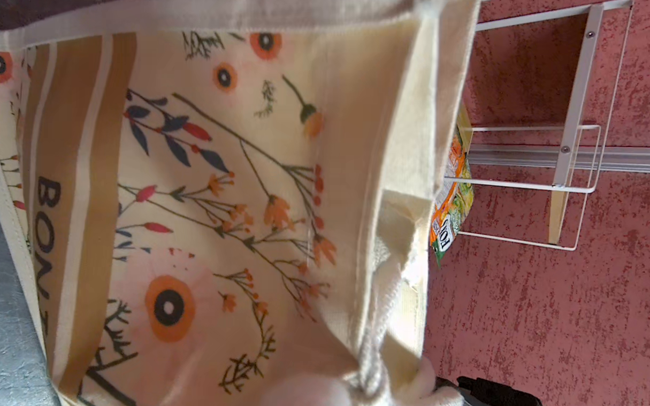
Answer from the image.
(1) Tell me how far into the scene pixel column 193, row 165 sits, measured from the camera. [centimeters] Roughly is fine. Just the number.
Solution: 15
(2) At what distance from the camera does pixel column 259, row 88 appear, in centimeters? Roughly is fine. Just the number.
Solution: 13
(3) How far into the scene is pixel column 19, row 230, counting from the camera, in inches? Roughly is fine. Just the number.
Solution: 10
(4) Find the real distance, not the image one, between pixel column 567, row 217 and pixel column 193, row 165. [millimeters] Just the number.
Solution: 845
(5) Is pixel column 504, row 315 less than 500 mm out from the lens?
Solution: No.
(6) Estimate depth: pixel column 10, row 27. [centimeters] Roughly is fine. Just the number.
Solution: 25
